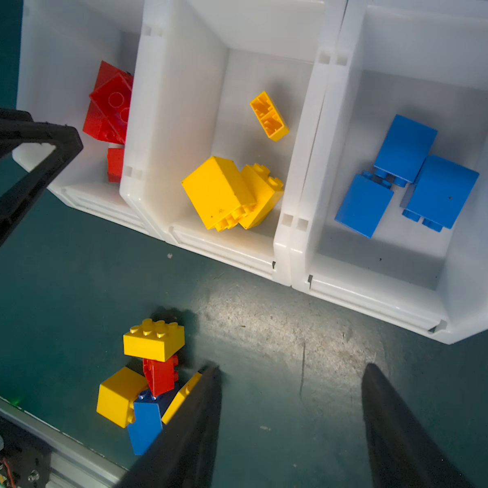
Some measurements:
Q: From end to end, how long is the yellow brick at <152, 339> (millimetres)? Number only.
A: 58
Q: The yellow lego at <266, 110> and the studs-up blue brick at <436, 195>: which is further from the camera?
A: yellow lego
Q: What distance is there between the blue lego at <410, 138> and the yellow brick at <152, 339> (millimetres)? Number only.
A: 280
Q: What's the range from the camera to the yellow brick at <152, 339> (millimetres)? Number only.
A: 263
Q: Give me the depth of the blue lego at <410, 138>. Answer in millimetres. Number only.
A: 201
